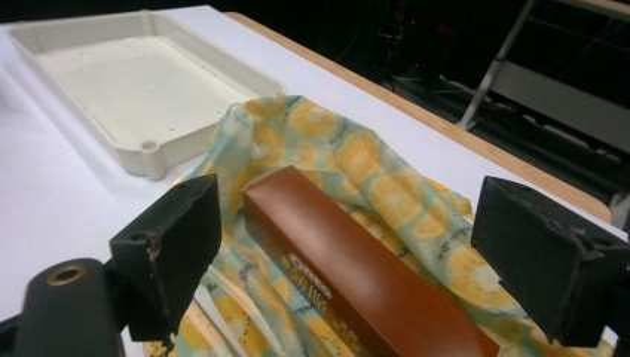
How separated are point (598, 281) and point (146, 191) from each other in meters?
0.314

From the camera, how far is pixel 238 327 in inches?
7.93

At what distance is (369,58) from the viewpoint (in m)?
1.725

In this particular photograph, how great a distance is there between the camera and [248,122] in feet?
0.841

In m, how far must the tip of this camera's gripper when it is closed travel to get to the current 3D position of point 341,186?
0.189

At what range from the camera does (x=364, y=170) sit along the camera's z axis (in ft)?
0.941

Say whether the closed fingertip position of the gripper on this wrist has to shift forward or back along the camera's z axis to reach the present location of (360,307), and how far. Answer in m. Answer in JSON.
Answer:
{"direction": "forward", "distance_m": 0.075}

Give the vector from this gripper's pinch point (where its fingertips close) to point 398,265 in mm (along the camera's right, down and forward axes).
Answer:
(46, 50, 97)

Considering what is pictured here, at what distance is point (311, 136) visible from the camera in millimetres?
320

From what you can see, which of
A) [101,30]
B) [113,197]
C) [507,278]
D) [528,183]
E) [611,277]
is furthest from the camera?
[101,30]

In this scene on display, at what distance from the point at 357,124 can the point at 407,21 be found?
191.1 cm

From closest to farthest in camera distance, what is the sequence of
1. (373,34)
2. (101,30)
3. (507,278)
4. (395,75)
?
(507,278) < (101,30) < (373,34) < (395,75)

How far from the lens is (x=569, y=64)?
1.439m

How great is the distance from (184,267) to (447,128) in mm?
507

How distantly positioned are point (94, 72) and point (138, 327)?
477 millimetres

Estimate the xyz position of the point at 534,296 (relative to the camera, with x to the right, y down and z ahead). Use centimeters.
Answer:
(5.0, 2.7, 7.3)

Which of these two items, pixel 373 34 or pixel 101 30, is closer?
pixel 101 30

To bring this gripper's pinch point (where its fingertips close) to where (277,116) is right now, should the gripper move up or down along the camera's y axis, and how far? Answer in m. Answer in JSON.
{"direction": "up", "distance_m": 0.066}

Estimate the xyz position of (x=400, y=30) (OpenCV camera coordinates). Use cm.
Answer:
(50.9, -87.5, 190.7)

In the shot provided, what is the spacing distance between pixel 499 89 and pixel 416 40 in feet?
2.166

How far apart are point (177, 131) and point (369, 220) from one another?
23.3 centimetres

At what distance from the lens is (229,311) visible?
0.207m

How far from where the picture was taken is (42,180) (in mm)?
287

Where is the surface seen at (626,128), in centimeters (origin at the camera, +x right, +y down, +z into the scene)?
(134.6, -21.4, 138.8)

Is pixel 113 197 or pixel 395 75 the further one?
pixel 395 75

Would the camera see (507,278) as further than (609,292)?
Yes

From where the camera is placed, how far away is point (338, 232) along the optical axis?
223 millimetres
